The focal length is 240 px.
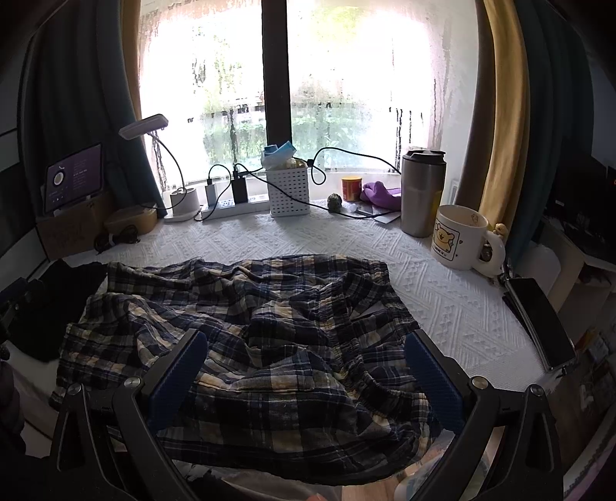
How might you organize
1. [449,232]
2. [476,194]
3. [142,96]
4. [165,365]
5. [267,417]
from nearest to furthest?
[165,365] < [267,417] < [449,232] < [142,96] < [476,194]

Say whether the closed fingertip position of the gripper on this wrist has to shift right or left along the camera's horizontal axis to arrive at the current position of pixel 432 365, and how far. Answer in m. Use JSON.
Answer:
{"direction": "right", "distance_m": 0.050}

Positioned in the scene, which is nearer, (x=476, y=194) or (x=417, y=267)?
(x=417, y=267)

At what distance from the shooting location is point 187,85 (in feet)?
1.595

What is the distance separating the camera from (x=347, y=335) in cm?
21.3

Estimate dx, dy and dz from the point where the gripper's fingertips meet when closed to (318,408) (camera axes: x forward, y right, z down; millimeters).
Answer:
(-6, 6, 49)

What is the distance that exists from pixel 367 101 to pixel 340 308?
615 mm

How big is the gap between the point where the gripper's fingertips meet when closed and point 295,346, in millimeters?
54

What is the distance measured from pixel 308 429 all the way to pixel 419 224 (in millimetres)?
415

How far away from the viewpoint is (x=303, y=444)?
10.9 cm

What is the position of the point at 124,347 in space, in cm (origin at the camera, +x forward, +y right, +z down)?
(21.1, -21.5, 9.9)

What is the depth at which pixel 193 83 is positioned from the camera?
0.487 meters

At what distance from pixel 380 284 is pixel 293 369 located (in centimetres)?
19.5

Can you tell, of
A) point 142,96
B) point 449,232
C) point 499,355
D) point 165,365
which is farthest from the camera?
point 142,96

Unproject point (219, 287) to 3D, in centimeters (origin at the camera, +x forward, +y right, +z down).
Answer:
(31.7, -12.0, 3.2)

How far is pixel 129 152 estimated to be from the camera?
472mm

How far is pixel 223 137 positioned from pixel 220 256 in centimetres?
41.0

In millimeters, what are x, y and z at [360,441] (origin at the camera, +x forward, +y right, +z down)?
(118, 35, 112)

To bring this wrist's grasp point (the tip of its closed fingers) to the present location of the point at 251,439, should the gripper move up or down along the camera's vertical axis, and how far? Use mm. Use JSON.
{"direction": "down", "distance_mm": 66}

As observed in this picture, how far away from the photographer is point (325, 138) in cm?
60.7

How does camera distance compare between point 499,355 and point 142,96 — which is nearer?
point 499,355

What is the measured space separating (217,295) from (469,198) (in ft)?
2.426

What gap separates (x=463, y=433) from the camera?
0.043 m

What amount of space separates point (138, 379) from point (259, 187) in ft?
2.202

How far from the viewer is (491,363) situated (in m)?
0.192

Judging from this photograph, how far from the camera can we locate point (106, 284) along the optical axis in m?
0.355

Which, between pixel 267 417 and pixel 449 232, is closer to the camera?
pixel 267 417
